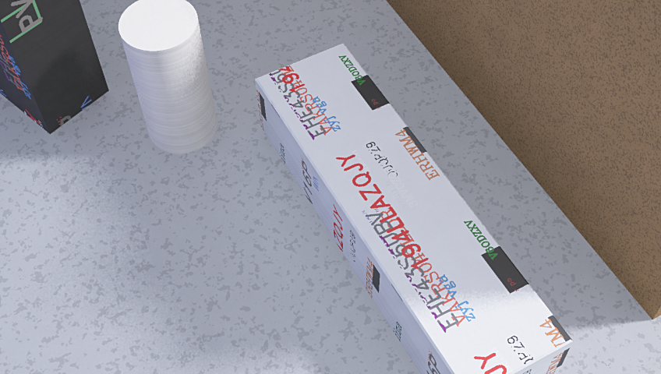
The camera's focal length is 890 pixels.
Prompt: What distance is there between the cylinder near column 170, row 73 and the point at column 330, row 75? A rough figure will do.
Response: 3 inches

Prompt: Tell me the distance from the viewpoint to the cylinder near column 170, row 73. A rough figure will do.
Response: 15 inches

Prompt: How far is the point at column 416, row 167 from where the picture was taken? A rough figure will do.
Response: 15 inches

Prompt: Has the point at column 170, row 102 got more than 30 inches of space between it and the camera?
Response: No

Prompt: Depth to the point at column 525, row 121, please. A rough figure will do.
Response: 16 inches

